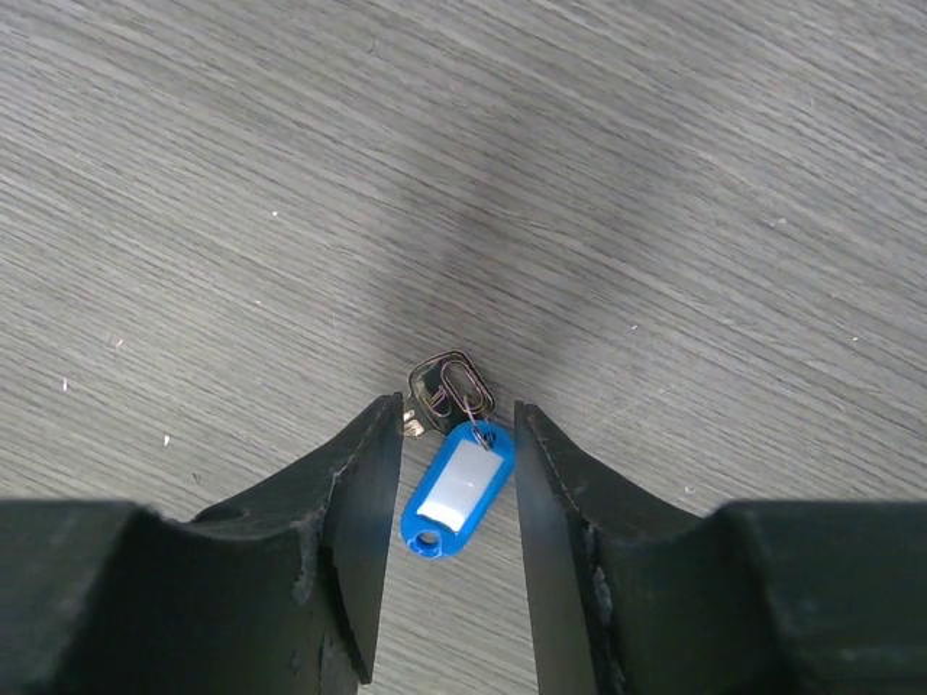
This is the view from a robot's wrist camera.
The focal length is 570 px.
> width check, the blue key at (x=468, y=471) vs 0.05 m: is it wider
Return a boolean.
False
> Tell me the distance between the camera and the bare key at (x=449, y=387). Round it.
The camera is 0.17 m from the bare key at (x=449, y=387).
> i need the depth for the blue key at (x=468, y=471)
Round it.
Its depth is about 0.17 m.
